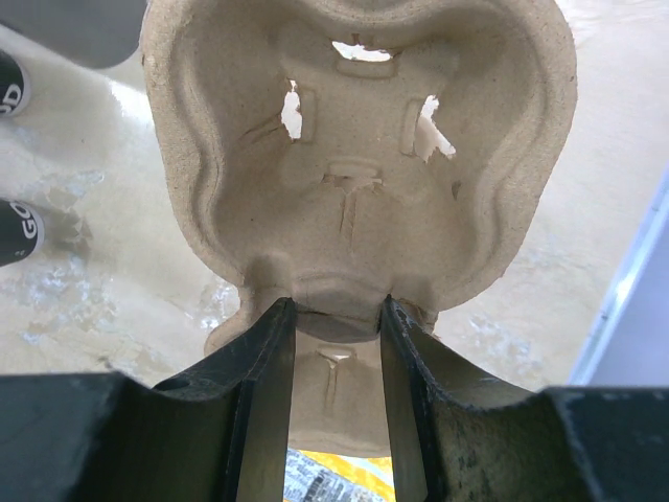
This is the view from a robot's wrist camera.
**Question:** Estimate depth: the spot at [503, 135]. Report lengths in metres. Number only.
**Answer:** 0.104

**Question:** Do you think the spot at [385, 373] or the spot at [414, 343] is closer to the camera?
**Answer:** spot at [414, 343]

**Question:** For this image, determine the depth of the spot at [562, 307]. Report lengths in metres. Number only.
**Answer:** 0.428

**Question:** How far away from the viewer does the spot at [218, 117] sit, in metres? Number only.
**Answer:** 0.109

